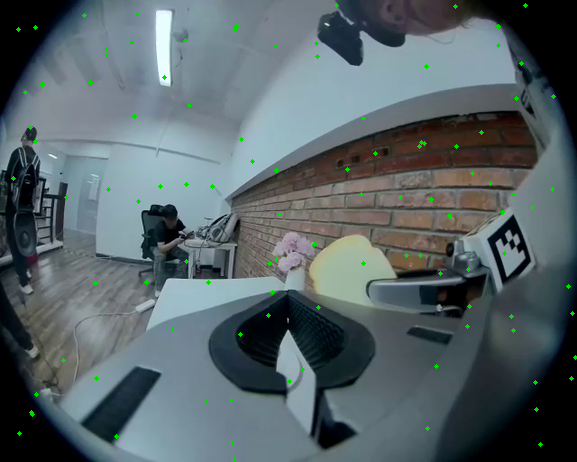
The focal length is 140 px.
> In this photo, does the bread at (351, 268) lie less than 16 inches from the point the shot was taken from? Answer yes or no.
Yes
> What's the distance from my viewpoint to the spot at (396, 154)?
13.7 inches
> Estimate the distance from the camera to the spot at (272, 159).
30.7 inches
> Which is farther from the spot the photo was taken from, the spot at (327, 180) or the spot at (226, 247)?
The spot at (226, 247)
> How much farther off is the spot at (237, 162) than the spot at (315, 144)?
51.6 inches
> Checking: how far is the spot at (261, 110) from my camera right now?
48.4 inches
